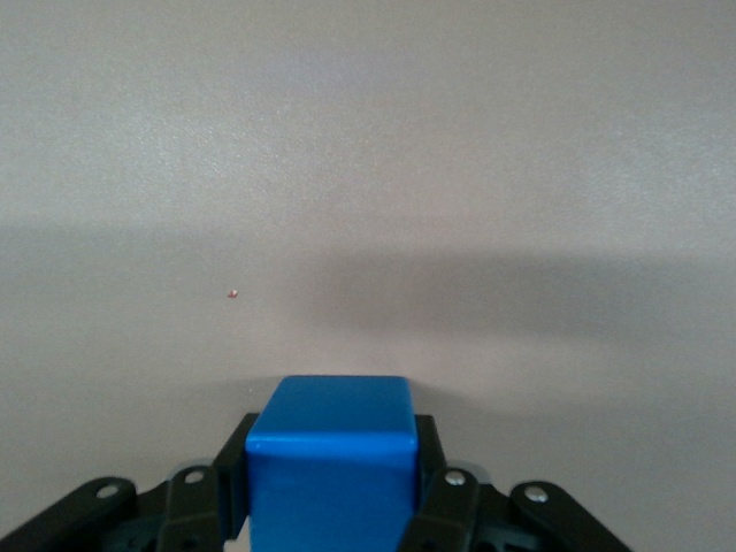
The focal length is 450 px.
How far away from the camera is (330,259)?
173mm

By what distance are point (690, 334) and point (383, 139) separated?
0.141 meters

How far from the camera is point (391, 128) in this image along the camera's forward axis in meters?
0.165

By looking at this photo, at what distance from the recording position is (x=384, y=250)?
172mm

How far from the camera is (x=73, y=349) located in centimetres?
18.1

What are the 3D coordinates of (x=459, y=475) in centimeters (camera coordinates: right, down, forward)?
(2.3, 5.1, 11.4)

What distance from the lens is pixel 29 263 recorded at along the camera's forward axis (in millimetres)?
177

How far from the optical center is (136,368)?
18.2 cm

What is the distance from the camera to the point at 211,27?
0.162 meters

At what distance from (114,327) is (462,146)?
0.509ft

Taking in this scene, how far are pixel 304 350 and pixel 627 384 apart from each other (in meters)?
0.130

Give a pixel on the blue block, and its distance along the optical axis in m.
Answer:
(330, 460), 0.131 m

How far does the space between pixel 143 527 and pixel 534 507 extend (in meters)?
0.092

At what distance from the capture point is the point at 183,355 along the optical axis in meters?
0.180

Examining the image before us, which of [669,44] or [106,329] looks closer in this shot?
[669,44]

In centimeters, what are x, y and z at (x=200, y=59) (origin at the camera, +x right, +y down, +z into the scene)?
(-6.3, -8.1, 16.4)

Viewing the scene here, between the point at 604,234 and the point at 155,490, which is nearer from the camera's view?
the point at 155,490

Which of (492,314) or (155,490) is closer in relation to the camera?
(155,490)
